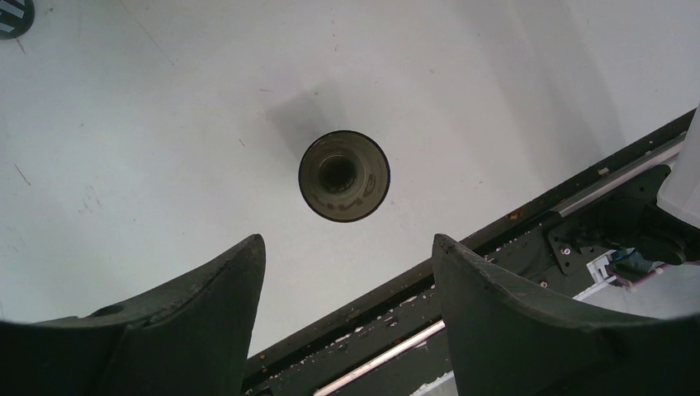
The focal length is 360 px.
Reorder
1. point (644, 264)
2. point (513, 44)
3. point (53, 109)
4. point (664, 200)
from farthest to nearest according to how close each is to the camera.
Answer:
1. point (644, 264)
2. point (513, 44)
3. point (53, 109)
4. point (664, 200)

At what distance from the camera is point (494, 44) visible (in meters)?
0.44

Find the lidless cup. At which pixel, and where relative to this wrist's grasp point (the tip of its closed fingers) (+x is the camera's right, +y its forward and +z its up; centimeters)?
[343, 176], offset (-0.8, 28.3, 4.6)

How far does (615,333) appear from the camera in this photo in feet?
0.15

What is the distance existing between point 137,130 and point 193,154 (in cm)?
6.6

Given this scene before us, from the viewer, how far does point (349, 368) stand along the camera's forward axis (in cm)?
46.0

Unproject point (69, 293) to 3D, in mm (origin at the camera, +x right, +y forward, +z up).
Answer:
(-328, 408, -109)

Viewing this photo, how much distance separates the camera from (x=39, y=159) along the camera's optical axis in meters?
0.39

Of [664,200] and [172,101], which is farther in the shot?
[172,101]

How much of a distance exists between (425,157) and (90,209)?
0.40 meters

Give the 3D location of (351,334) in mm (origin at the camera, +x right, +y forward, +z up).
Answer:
(-1, 456, -174)

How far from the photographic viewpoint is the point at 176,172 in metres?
0.41

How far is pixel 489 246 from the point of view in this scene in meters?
0.47

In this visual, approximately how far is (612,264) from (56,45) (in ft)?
2.44

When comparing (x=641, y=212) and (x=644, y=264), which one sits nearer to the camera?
(x=641, y=212)

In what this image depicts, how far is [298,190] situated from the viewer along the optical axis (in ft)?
1.41

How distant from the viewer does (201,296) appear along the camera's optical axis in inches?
3.38

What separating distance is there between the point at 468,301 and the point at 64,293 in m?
0.48
